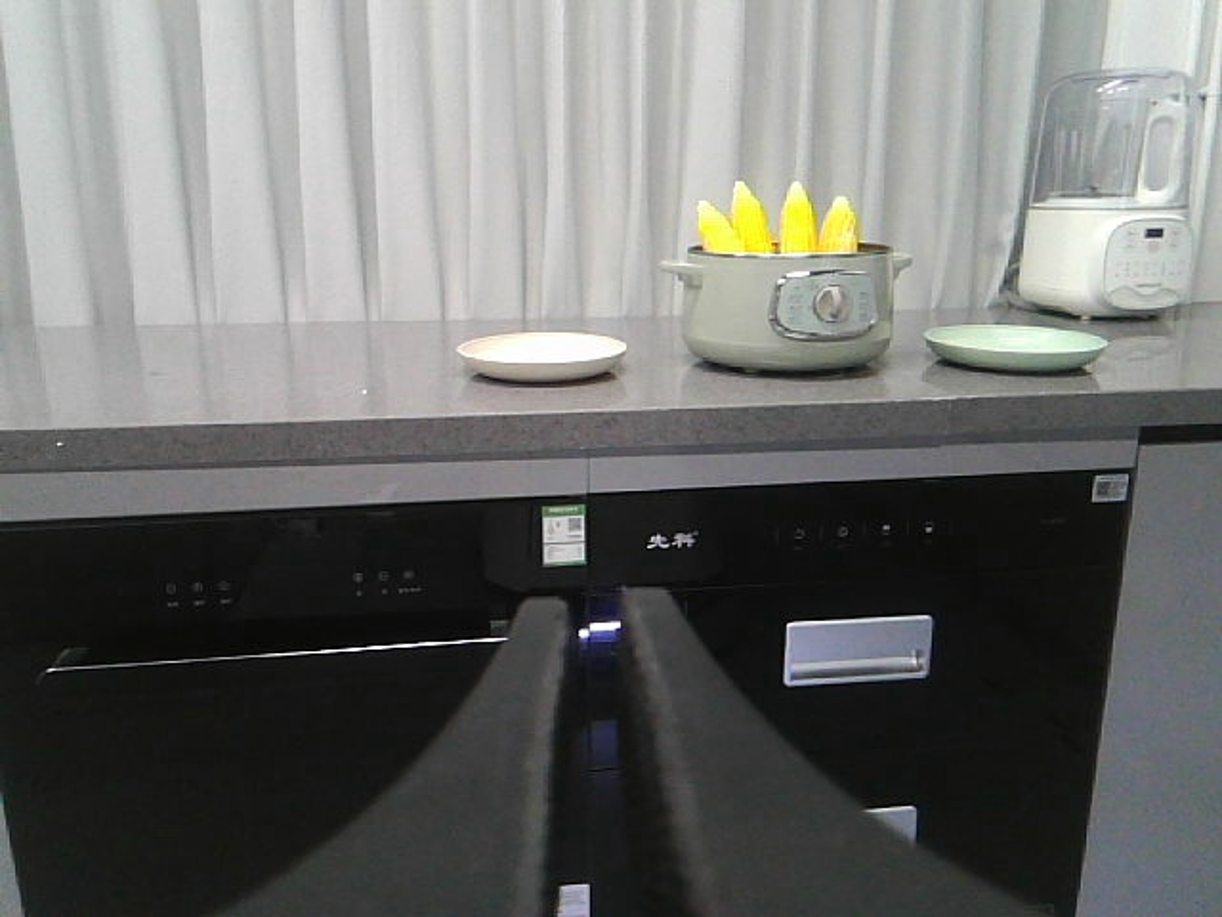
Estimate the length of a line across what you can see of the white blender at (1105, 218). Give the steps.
Physical size ≈ 37.7 cm
Edge pixels: (1097, 317), (1118, 70)
Size in pixels = √((1118 − 1097)² + (317 − 70)²) = 248 px
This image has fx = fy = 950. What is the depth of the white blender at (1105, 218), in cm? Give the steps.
Depth = focal length × physical size / size in pixels = 950 × 37.7 / 248 = 144.4 cm
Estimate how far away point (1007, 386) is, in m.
1.000
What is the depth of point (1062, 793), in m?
1.112
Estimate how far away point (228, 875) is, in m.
0.995
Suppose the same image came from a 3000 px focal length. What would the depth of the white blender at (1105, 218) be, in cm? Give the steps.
Depth = focal length × physical size / size in pixels = 3000 × 37.7 / 248 = 456.0 cm
